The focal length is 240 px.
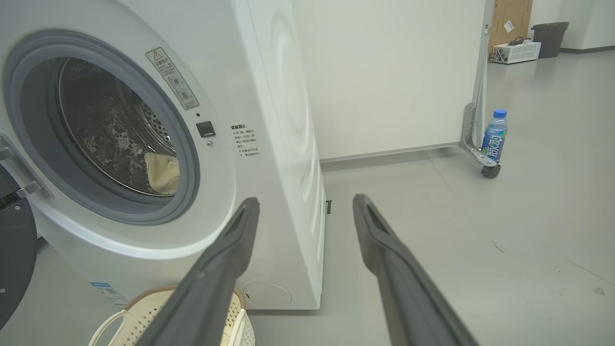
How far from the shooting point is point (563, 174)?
789 millimetres

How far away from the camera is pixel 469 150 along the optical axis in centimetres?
91.0

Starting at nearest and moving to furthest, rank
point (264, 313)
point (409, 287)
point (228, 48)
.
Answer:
1. point (409, 287)
2. point (228, 48)
3. point (264, 313)

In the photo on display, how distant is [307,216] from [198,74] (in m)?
0.332

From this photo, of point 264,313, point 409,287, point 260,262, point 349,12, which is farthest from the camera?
point 349,12

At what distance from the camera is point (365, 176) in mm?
1007

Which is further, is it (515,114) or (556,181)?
(515,114)

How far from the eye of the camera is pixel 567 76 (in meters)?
1.556

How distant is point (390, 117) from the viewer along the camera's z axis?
0.904 meters

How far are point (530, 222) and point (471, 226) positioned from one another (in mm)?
162

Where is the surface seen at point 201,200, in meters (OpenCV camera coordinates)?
(-0.192, 0.050, 0.419)

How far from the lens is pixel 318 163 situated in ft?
2.511

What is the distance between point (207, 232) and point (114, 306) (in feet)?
1.627

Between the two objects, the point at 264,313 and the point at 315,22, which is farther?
the point at 315,22

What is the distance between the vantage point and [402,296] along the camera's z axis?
6.7cm

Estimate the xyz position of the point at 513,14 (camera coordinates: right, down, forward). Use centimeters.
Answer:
(160.3, -123.5, 175.0)

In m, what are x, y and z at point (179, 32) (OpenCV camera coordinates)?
(-0.149, -0.161, 0.266)

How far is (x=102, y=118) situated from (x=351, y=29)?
2.405 ft

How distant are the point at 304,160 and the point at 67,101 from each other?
476 millimetres

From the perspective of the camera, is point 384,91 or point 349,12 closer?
point 349,12

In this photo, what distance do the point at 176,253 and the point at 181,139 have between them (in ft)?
0.870

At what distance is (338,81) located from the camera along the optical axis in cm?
83.9

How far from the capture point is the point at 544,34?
174.4 cm
